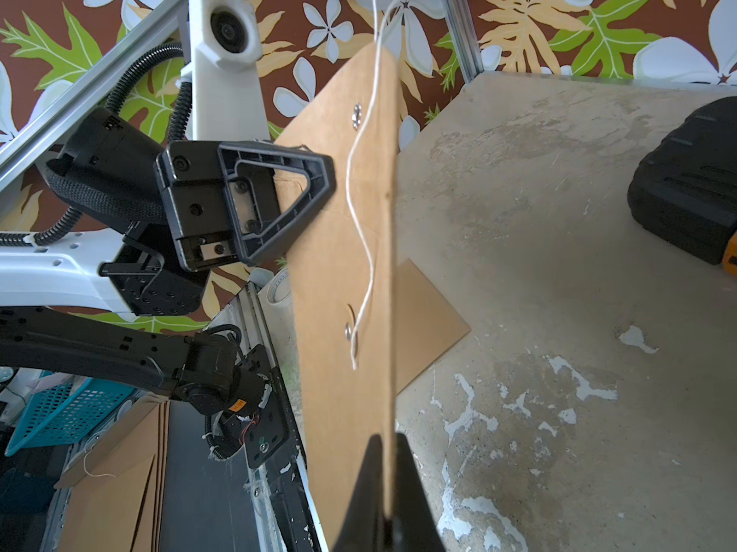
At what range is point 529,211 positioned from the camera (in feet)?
1.459

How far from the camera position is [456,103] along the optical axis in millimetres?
707

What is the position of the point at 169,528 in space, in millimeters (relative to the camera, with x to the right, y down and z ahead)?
(-305, 364, 496)

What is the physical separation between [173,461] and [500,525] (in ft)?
1.832

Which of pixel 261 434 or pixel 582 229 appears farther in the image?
pixel 261 434

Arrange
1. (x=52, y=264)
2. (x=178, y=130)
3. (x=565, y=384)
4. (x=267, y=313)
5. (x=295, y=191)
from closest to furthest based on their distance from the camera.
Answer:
(x=295, y=191), (x=178, y=130), (x=52, y=264), (x=565, y=384), (x=267, y=313)

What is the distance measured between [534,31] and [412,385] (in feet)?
2.141

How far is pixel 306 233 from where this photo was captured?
0.598 ft

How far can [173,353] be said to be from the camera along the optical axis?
16.56 inches

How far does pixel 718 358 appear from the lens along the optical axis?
10.13 inches

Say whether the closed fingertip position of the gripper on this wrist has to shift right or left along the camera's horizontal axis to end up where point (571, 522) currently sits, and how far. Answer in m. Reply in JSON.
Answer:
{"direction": "right", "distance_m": 0.169}

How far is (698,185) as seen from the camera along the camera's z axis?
0.276 metres

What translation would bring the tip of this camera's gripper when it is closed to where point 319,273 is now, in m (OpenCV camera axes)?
(-0.033, -0.052, 0.081)

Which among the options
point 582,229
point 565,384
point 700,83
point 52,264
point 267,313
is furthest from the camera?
point 267,313

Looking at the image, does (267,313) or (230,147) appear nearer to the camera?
(230,147)

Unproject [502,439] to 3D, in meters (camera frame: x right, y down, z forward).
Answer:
(0.140, 0.159, 0.316)

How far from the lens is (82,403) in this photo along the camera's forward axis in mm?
716

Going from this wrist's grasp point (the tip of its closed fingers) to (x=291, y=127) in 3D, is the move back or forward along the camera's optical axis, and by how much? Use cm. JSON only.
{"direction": "forward", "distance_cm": 8.4}

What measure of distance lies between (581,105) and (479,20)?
1.076 ft

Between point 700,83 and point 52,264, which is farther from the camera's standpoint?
point 700,83

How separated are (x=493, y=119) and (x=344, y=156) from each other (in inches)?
23.01

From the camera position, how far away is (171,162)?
17.3cm

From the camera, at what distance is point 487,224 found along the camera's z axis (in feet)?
1.554

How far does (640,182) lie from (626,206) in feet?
0.229

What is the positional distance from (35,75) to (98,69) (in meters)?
0.082

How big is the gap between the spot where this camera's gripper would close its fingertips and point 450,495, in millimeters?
286

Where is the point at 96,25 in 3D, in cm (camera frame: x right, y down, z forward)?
(-39.1, -33.8, 46.9)
